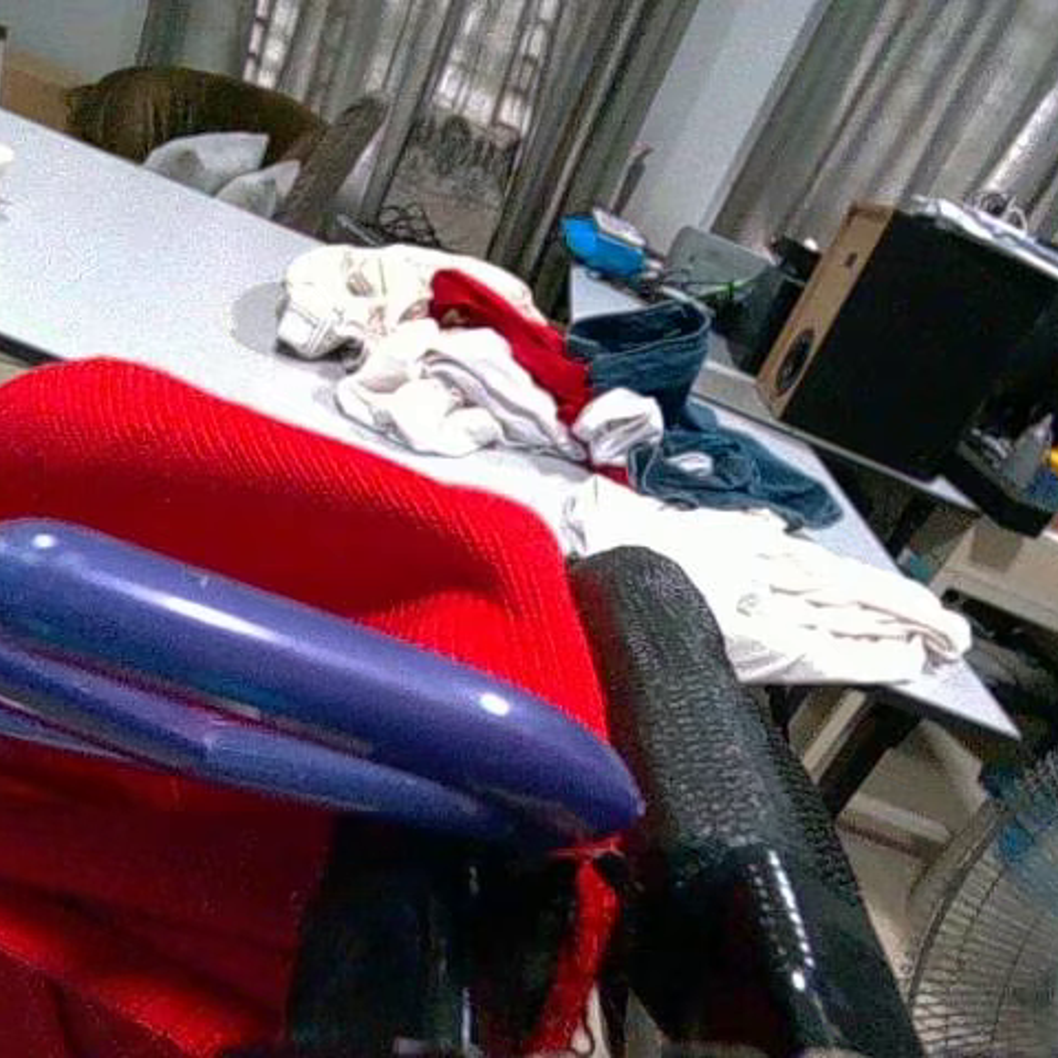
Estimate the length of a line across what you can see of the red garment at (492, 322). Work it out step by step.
Actual size ≈ 19.0 cm
Endpoints: (434, 275), (587, 398)
Size in pixels = sqrt((587 - 434)^2 + (398 - 275)^2) = 196 px
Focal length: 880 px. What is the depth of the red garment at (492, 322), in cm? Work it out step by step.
Distance = focal length * actual size / size in pixels = 880 * 19.0 / 196 = 85.3 cm
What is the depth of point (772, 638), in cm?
68.8
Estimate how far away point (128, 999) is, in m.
0.07
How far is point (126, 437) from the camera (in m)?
0.07
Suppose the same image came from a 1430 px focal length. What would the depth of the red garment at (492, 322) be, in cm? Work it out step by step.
Distance = focal length * actual size / size in pixels = 1430 * 19.0 / 196 = 138.6 cm
